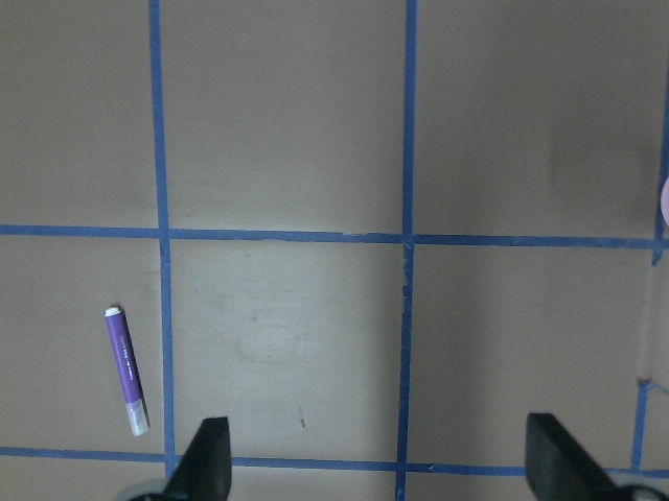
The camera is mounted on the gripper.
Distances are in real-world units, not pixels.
Going straight from the point at (587, 225) to the point at (245, 63) covers 36 cm.
Measured point to point, the point at (74, 328) and the point at (7, 413) are 12 cm apart.
The real-world distance between the point at (32, 39) and the point at (400, 295) is approximately 43 cm.
The photo places the point at (7, 413) at a depth of 51 cm.
The depth at the point at (587, 225) is 47 cm.
